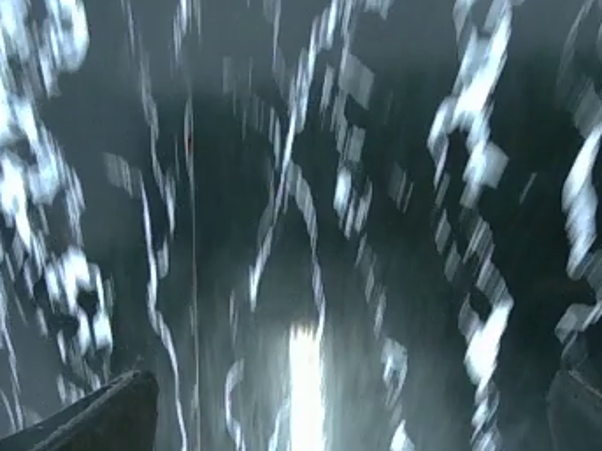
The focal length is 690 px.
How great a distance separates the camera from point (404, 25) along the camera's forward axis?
0.902 ft

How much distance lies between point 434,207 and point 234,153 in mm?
89

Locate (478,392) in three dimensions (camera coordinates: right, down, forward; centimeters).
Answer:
(6.9, 6.5, 25.9)

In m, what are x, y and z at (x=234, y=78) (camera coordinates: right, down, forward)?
(-0.027, -0.061, 0.300)

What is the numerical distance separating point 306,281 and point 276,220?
0.094ft

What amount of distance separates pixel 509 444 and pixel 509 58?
147 millimetres

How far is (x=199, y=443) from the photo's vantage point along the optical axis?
30.2cm

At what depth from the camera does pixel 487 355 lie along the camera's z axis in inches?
10.19

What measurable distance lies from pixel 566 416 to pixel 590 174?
5.48 inches

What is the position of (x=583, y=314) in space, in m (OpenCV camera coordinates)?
(0.105, 0.033, 0.247)

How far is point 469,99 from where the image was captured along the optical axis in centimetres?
26.5

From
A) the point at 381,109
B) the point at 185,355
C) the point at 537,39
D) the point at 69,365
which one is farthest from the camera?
the point at 69,365

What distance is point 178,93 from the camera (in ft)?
1.015

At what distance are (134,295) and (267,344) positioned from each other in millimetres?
68

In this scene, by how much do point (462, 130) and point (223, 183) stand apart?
103mm

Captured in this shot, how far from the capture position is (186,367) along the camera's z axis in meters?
0.305

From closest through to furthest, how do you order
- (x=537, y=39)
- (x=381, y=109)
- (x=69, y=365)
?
(x=537, y=39), (x=381, y=109), (x=69, y=365)

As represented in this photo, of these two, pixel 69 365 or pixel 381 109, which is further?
pixel 69 365

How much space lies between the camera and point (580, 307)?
0.247m

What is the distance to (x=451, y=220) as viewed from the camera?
0.266 meters

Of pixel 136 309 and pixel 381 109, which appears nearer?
pixel 381 109

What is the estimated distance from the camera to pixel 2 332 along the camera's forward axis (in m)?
0.341

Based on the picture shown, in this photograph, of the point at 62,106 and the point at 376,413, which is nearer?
the point at 376,413
